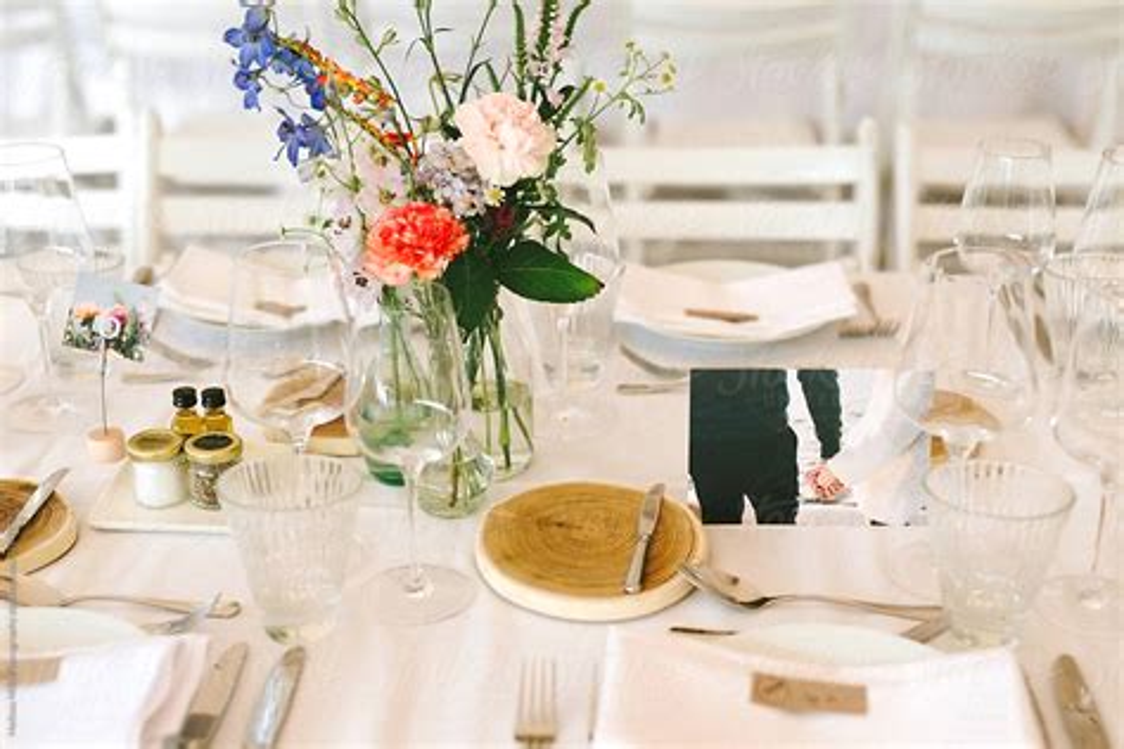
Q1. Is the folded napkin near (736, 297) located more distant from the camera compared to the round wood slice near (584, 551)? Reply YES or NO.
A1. YES.

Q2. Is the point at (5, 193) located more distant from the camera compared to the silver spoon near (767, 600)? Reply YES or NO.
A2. YES.

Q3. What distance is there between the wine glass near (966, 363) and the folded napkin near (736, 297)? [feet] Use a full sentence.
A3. The distance of the wine glass near (966, 363) from the folded napkin near (736, 297) is about 1.4 feet.

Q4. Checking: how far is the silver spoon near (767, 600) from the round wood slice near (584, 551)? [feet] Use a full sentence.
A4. The straight-line distance between the silver spoon near (767, 600) and the round wood slice near (584, 551) is 0.4 feet.

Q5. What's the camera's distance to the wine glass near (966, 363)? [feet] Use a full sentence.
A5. As far as I can tell, the wine glass near (966, 363) is 5.5 feet from the camera.

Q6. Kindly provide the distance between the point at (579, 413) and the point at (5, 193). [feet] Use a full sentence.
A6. The segment joining the point at (579, 413) and the point at (5, 193) has a length of 1.6 feet.

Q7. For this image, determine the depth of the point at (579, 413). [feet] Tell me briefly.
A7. The point at (579, 413) sits 6.1 feet from the camera.

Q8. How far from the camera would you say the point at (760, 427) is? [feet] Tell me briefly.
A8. The camera depth at the point at (760, 427) is 5.8 feet.

